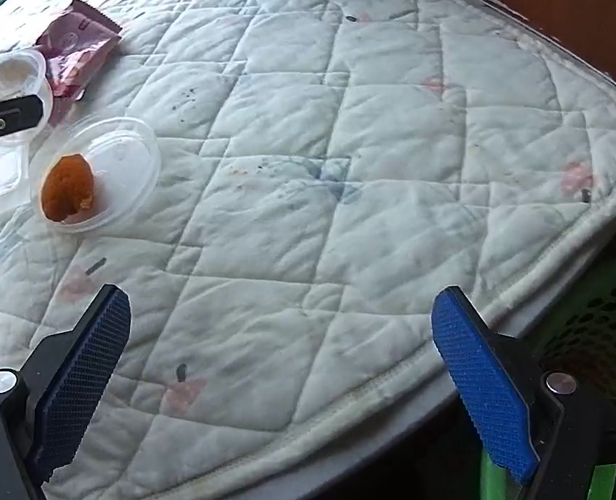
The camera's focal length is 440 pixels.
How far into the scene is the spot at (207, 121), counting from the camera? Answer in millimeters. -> 273 millimeters
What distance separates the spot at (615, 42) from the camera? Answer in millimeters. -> 223 millimeters
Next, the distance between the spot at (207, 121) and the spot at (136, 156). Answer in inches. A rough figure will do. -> 2 inches
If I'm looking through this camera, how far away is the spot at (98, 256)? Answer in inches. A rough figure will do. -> 9 inches
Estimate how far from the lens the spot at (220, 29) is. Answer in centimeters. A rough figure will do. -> 32 centimeters
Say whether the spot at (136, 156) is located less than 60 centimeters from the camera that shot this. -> yes
